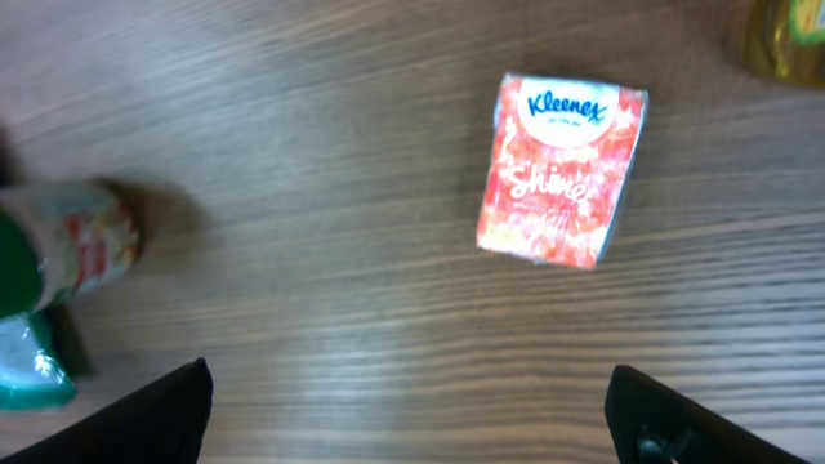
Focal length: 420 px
Looking at the picture, what's the actual width of the orange Kleenex tissue pack at (569, 121)?
2.1 inches
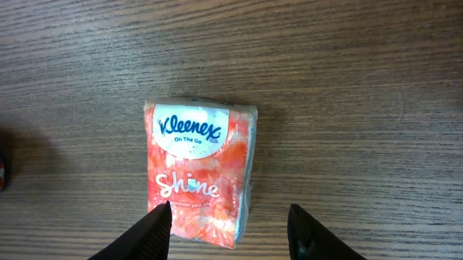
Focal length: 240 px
Looking at the picture, what's the actual width of the packet at (200, 130)?
2.0 inches
